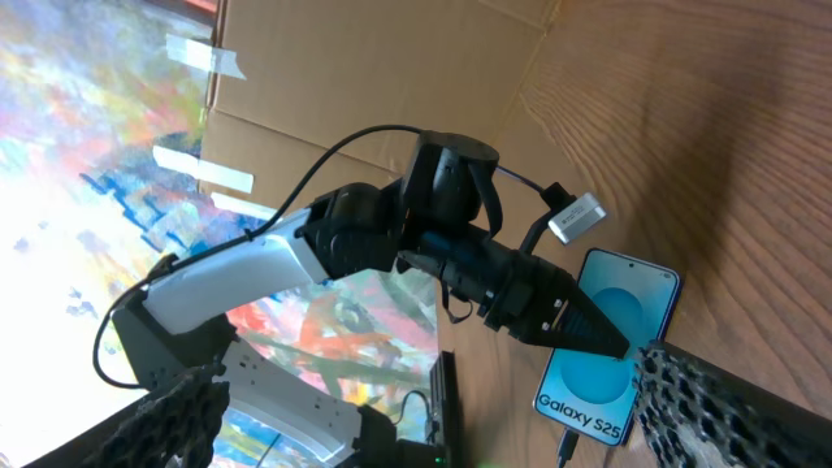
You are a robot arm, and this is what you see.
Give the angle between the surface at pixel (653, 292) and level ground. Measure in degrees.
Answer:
48
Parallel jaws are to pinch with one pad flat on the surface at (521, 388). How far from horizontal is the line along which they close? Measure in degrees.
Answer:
90
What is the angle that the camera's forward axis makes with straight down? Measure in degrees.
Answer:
79
